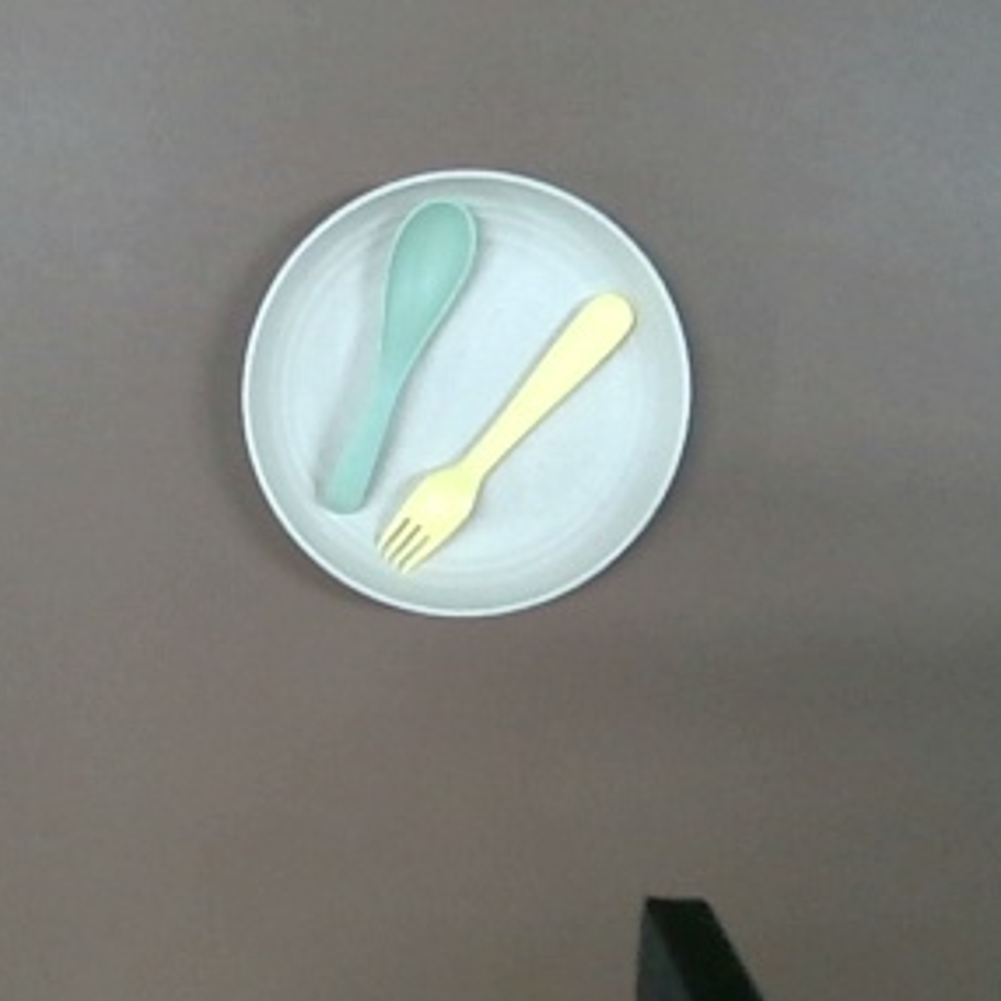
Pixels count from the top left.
the teal spoon distance to camera	60.2 cm.
distance camera to the small off-white plate	62.8 cm.
the yellow fork depth from viewpoint	62.2 cm.
